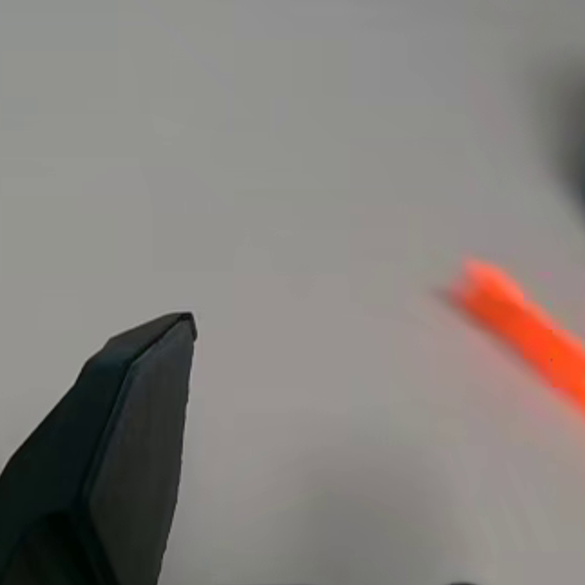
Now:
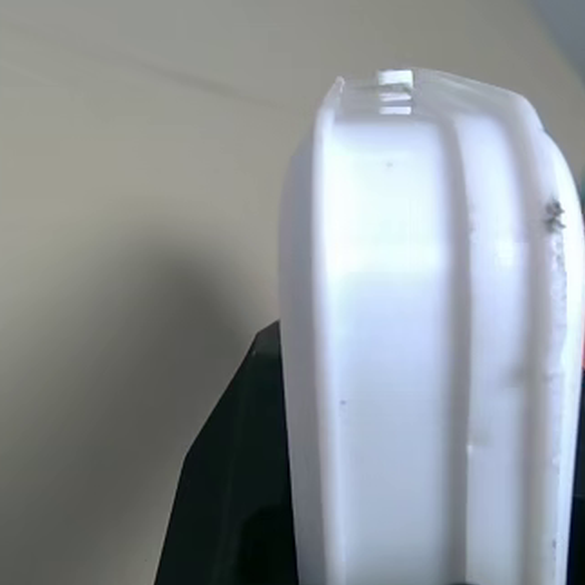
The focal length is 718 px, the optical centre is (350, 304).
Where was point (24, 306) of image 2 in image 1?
[72, 176]
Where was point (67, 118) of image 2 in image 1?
[107, 3]
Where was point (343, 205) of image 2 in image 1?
moved
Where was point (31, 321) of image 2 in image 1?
[82, 190]
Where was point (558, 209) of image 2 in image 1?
moved
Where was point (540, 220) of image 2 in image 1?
moved
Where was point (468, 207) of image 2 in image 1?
moved
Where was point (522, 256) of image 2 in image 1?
moved
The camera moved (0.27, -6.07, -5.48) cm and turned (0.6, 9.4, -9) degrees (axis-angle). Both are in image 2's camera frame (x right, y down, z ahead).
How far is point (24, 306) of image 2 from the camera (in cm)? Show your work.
Match in image 1: (72, 176)
Lens distortion: small
Corrected for the turn = (72, 176) rotated by (-0.6, -9.4, 9) degrees = (-47, 119)
Disparity in y = 119 - 306 = -187 px
Pixels from centre = 119 - 304 = -185 px
Depth = (focal length * move down - pixels from centre * move ahead) / disparity = (718 * (-6.07) - (-185) * (-5.48)) / (-187) = (-4358.26 - 1013.8) / (-187) = -5372.06 / (-187) = 28.7 cm
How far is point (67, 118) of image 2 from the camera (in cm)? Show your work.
Match in image 1: (107, 3)
Lens distortion: small
Corrected for the turn = (107, 3) rotated by (-0.6, -9.4, 9) degrees = (23, -54)
Disparity in y = -54 - 118 = -172 px
Pixels from centre = -54 - 304 = -358 px
Depth = (focal length * move down - pixels from centre * move ahead) / disparity = (718 * (-6.07) - (-358) * (-5.48)) / (-172) = (-4358.26 - 1961.84) / (-172) = -6320.1 / (-172) = 36.7 cm
